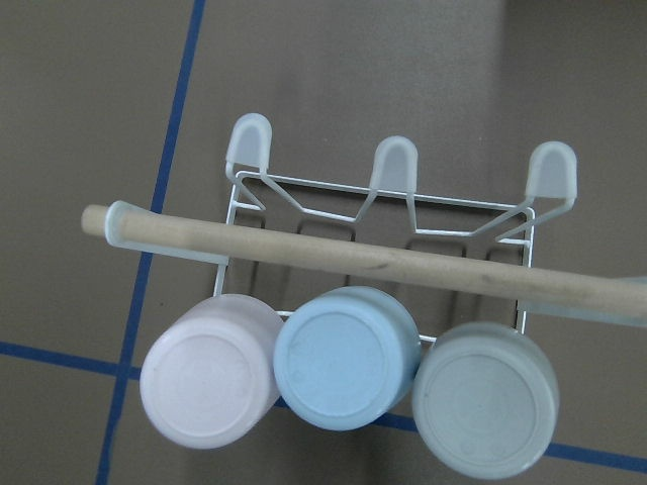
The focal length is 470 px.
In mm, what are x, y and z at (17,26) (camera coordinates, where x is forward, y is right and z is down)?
(416, -275, -192)

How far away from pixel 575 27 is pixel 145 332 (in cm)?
41.7

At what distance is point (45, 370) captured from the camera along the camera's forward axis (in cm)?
37.5

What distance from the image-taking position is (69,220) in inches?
15.32

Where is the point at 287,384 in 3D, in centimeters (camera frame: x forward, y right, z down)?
(20.0, -1.6, 6.1)

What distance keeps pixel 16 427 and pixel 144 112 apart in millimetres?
275

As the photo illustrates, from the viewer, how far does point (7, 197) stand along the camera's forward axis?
397 millimetres

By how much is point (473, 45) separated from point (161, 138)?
265 millimetres

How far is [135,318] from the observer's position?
0.373 m

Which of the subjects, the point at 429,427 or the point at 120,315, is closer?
the point at 429,427

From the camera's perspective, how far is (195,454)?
0.356 metres

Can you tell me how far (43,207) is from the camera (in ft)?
1.288

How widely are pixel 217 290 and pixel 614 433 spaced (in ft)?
1.007

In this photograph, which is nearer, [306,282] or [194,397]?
[194,397]

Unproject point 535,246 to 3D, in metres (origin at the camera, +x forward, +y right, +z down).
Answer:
(0.350, 0.158, 0.004)

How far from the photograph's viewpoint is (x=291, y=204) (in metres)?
0.370

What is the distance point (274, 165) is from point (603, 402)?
0.301m

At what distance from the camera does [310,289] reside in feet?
1.183

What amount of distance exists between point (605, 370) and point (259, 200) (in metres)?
0.285

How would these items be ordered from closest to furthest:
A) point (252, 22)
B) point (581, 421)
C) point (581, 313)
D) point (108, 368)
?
1. point (581, 313)
2. point (581, 421)
3. point (108, 368)
4. point (252, 22)

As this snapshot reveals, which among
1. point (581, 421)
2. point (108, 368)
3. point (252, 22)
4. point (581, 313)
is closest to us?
point (581, 313)

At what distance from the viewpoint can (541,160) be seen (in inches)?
7.94
